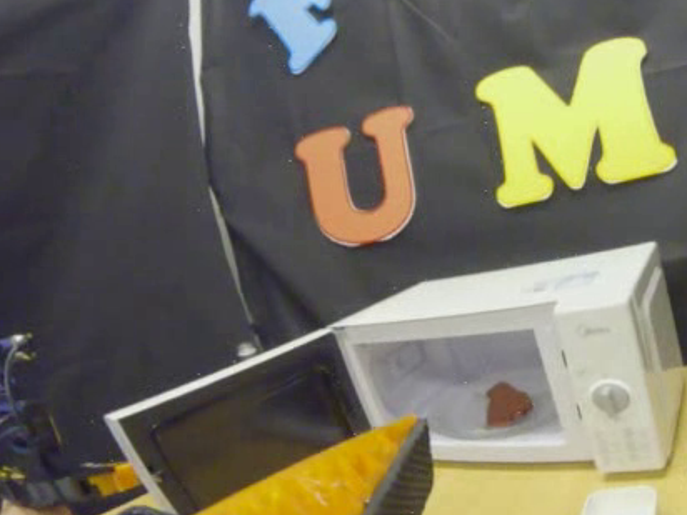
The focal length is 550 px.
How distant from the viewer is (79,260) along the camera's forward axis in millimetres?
1307

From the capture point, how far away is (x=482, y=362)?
0.923m

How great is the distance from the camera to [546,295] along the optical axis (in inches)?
22.38

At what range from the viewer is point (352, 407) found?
0.754 meters

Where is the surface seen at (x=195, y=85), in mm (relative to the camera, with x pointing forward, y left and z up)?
(1510, 479, 551)

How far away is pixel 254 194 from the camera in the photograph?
1.367m

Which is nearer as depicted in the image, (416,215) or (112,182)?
(416,215)

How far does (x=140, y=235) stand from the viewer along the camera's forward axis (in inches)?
55.82

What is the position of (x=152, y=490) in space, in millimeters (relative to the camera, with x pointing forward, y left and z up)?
(464, 211, -254)

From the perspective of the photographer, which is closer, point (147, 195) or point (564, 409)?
point (564, 409)

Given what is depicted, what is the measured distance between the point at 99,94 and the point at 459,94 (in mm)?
1024

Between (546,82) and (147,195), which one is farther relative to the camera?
(147,195)

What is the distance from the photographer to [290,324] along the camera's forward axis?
135.7 cm

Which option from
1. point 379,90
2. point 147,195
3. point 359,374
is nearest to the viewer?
point 359,374

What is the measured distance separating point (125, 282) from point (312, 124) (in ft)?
2.230

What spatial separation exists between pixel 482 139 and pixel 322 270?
512mm

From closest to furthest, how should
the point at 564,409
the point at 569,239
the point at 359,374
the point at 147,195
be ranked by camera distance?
the point at 564,409 → the point at 359,374 → the point at 569,239 → the point at 147,195

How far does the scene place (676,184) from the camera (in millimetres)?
786

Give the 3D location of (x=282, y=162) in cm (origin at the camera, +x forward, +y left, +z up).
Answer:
(132.2, 16.0, 25.9)

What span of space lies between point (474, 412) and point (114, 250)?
3.454ft

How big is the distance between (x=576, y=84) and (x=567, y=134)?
11.1 centimetres

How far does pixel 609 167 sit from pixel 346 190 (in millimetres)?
595

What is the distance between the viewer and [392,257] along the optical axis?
46.79 inches
